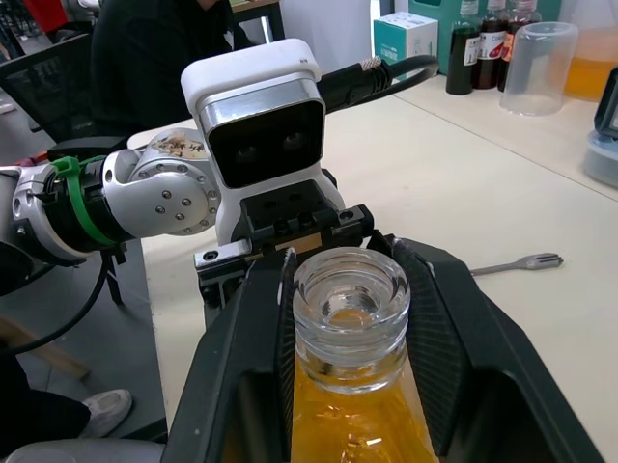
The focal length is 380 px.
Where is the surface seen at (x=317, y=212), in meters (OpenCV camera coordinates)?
(0.004, -0.006, 0.148)

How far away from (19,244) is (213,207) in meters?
0.121

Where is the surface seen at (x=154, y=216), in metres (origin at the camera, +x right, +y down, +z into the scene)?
(-0.093, -0.007, 0.232)

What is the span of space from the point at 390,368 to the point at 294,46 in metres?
0.104

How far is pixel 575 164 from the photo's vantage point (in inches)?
14.96

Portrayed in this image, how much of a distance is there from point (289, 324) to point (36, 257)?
239 mm

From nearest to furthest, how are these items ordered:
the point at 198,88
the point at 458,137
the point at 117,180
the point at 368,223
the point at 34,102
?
the point at 198,88 → the point at 368,223 → the point at 117,180 → the point at 458,137 → the point at 34,102

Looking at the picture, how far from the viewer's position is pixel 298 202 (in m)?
0.153

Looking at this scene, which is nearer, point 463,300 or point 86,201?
point 463,300

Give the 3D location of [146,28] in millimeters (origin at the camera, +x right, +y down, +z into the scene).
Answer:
(-365, -454, 852)

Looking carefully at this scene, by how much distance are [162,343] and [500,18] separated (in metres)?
0.564

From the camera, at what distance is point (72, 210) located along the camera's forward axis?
22.5 cm

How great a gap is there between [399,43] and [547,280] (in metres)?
0.458

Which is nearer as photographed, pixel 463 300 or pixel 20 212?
pixel 463 300

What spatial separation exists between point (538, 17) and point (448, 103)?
0.489 feet

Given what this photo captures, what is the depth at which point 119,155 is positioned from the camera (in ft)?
0.754

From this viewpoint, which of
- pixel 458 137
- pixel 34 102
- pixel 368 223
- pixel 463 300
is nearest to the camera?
pixel 463 300

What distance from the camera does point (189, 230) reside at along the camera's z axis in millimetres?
253

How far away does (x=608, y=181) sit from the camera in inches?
13.26

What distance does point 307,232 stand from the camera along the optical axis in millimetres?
145

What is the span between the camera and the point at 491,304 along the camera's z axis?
0.066 m

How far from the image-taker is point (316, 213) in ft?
0.485

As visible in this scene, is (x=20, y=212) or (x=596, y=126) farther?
(x=596, y=126)
